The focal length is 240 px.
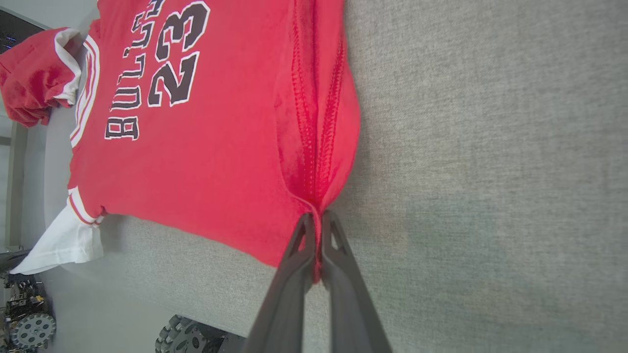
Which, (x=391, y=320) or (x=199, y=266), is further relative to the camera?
(x=199, y=266)

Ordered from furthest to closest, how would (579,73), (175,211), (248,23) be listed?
(175,211) > (248,23) > (579,73)

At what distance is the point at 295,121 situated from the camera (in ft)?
0.42

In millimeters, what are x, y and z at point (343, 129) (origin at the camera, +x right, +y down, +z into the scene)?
(14, -33, 120)

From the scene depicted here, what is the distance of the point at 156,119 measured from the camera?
0.20 meters

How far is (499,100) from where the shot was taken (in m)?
0.10

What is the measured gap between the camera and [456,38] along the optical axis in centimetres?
11.0

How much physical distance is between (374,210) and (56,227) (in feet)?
1.07

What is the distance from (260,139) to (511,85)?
0.13 meters

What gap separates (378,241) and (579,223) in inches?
3.10

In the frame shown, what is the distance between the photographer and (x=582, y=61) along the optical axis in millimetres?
89

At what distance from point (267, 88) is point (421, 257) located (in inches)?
5.04

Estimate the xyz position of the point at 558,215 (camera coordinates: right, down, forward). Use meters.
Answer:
(0.096, 0.008, 0.092)

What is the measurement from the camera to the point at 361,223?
0.13 metres

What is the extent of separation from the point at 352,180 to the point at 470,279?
71 millimetres

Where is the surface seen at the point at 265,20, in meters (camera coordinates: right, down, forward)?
(-0.031, -0.111, 0.151)

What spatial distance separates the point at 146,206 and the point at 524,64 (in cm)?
25.7

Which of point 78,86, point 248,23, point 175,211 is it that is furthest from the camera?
point 78,86

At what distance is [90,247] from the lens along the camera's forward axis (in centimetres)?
23.9

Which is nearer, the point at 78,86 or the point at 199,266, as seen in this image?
the point at 199,266

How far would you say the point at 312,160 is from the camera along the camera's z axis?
0.398 feet

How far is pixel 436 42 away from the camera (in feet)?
0.37

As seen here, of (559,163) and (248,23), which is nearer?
(559,163)
